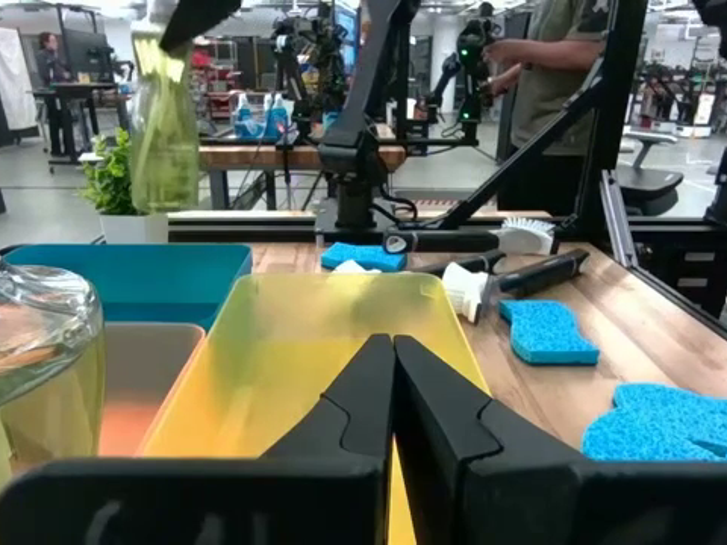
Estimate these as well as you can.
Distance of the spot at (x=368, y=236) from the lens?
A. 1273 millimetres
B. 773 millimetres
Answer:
B
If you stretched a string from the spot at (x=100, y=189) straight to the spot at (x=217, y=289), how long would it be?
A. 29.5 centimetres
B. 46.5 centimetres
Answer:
A
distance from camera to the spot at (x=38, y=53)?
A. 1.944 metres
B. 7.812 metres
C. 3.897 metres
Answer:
C
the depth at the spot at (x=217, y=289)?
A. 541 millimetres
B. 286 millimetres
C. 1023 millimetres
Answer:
A
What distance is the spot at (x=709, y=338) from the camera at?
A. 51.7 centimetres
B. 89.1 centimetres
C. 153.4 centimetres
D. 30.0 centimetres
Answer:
A
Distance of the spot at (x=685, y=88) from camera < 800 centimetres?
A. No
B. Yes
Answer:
B
